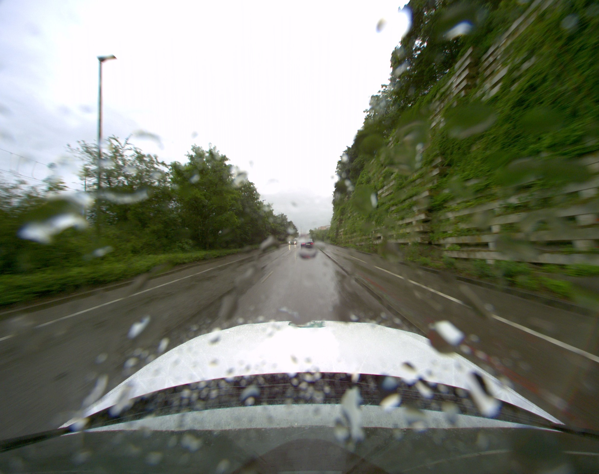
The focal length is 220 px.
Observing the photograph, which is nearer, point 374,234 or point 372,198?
point 374,234

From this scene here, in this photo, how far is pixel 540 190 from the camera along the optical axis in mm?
6286

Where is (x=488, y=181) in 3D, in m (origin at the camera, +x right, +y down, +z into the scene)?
(6.57, -1.89, 7.96)

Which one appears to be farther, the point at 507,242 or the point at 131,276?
the point at 131,276

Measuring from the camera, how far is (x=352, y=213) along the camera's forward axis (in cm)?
3152

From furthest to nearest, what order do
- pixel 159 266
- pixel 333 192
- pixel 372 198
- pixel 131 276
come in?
pixel 333 192 → pixel 372 198 → pixel 159 266 → pixel 131 276

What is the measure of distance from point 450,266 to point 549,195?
3090mm

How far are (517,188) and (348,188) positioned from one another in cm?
3965

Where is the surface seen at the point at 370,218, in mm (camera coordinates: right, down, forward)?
(6196, -1571, 20826)

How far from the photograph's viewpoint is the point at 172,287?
7.22 m

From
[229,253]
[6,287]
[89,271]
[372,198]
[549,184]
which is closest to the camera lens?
[6,287]

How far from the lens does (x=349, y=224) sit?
2838 centimetres

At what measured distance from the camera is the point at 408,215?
42.2 ft

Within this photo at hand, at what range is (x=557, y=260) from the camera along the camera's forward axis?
5596 mm

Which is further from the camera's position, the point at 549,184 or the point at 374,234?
the point at 374,234

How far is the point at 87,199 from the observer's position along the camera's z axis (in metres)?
11.9

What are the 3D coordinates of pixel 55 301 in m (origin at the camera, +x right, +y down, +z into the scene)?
(-5.79, 1.52, 5.23)

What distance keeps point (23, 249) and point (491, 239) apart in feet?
45.7

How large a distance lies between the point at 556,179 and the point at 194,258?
14750 millimetres

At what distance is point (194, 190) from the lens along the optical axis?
16.0 m

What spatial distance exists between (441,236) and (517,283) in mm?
5554

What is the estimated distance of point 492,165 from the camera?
26.4 feet

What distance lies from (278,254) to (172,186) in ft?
31.4
